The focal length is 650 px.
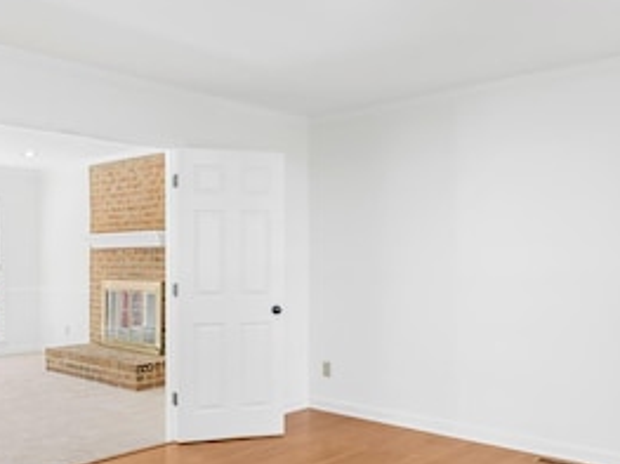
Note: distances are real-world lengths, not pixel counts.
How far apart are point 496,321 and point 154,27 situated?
282 centimetres

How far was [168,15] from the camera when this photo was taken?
10.5 ft

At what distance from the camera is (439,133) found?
4.76m

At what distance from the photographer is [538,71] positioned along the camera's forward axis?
13.8ft

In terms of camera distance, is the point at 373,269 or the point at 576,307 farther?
the point at 373,269

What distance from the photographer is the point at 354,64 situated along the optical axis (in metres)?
4.03

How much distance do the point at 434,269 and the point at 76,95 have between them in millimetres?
2681

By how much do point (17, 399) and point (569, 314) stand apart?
4748 millimetres

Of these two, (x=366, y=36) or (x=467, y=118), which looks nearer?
(x=366, y=36)

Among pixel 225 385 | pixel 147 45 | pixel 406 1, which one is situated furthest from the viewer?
pixel 225 385

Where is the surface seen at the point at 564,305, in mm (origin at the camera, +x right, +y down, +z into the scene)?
(1605, 472, 4078)

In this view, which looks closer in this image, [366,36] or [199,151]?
[366,36]

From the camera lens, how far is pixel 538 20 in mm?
3274

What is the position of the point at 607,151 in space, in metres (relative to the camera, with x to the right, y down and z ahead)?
(1.78, -0.47, 3.95)

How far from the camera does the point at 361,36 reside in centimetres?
353

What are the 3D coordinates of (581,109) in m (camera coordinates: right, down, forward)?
(1.66, -0.74, 4.06)

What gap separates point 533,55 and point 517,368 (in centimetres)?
197

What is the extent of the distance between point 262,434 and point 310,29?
277cm

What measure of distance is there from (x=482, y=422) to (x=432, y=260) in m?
1.20

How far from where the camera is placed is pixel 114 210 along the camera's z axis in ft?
26.5

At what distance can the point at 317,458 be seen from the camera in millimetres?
4054

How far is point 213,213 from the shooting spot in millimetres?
4608

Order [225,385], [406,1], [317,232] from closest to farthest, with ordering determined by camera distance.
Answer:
[406,1]
[225,385]
[317,232]
